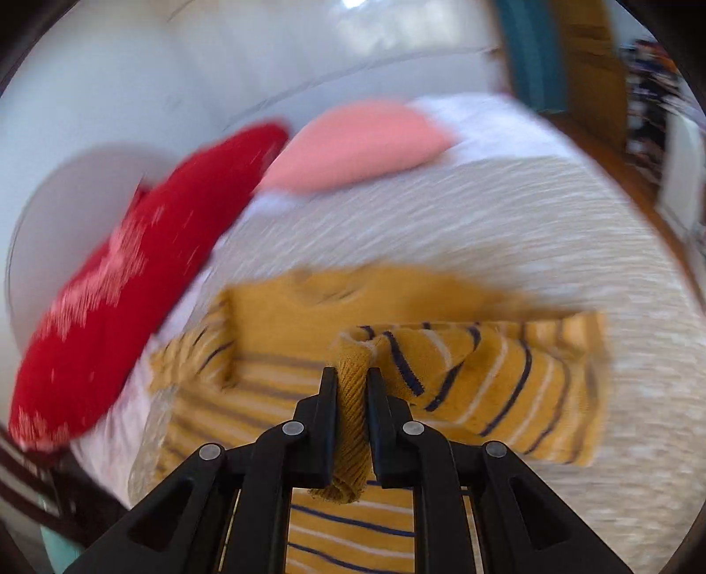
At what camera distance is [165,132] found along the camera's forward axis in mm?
1184

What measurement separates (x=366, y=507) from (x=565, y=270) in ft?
1.085

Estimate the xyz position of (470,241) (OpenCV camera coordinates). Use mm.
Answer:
(162, -84, 329)

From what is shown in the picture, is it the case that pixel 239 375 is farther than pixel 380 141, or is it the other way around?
pixel 380 141

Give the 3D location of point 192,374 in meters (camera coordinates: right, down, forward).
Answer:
(-0.198, 0.088, 0.302)

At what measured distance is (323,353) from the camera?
0.292 metres

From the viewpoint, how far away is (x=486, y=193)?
0.375 m

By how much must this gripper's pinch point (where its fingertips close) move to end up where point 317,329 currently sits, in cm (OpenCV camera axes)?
(-3.5, -0.9, 18.7)

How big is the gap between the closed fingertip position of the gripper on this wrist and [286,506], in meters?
0.078

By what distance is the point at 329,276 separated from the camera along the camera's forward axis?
1.209 ft

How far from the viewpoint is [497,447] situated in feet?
0.211

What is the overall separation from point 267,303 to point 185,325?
0.713 feet

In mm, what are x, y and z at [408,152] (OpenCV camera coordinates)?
(113, -283, 442)

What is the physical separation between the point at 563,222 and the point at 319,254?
37.7 cm

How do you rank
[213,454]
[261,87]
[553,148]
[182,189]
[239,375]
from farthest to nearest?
[261,87]
[182,189]
[553,148]
[239,375]
[213,454]

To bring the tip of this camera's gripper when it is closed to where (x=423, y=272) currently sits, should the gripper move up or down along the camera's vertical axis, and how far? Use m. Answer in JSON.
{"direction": "up", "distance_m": 0.074}

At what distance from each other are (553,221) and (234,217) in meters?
0.679

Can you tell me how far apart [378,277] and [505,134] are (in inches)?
21.25

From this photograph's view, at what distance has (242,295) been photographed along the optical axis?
1.294 ft

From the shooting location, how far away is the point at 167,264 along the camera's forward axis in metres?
0.456

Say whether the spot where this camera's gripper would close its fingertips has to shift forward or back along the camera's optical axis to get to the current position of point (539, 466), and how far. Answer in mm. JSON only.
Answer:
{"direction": "forward", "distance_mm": 24}

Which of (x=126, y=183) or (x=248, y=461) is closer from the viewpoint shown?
(x=248, y=461)

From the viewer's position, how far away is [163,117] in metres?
1.144

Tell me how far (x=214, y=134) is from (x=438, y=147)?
75.20 inches

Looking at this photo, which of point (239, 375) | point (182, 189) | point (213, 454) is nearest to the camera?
point (213, 454)

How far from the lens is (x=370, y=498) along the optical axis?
18.1cm

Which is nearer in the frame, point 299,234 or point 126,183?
point 299,234
